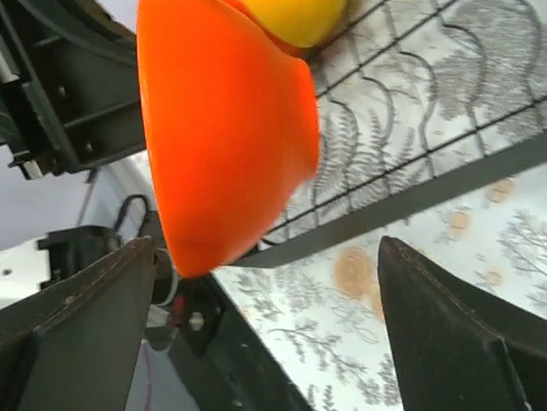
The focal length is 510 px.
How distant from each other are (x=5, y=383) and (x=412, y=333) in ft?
0.27

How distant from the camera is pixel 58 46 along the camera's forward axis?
22.8cm

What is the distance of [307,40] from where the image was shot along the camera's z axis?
39.2 cm

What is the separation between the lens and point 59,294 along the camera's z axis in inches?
3.88

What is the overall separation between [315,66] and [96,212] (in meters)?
0.48

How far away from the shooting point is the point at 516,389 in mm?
68

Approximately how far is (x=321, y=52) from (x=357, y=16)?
4.6cm

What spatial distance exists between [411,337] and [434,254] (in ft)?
0.80

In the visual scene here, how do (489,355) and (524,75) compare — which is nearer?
(489,355)

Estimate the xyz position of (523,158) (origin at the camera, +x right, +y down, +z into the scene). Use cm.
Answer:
(13.1, -2.5, 26.2)

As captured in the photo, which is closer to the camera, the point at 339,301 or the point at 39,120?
the point at 39,120

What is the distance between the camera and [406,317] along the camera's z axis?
0.12 m

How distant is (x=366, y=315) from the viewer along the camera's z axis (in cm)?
38.5

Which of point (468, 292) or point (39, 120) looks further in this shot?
point (39, 120)

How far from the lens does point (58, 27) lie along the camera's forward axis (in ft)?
0.71

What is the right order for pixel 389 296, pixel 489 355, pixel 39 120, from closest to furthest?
1. pixel 489 355
2. pixel 389 296
3. pixel 39 120

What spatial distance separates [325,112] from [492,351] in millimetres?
378

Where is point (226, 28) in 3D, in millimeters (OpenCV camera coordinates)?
(-15, -56, 158)

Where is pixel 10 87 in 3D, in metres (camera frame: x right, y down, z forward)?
(-0.123, -0.055, 0.232)

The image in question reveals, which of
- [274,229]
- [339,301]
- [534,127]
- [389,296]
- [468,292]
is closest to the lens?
[468,292]

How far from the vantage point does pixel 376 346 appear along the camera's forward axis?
37.5 centimetres

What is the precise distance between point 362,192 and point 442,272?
0.29 m

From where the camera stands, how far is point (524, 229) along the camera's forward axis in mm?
304
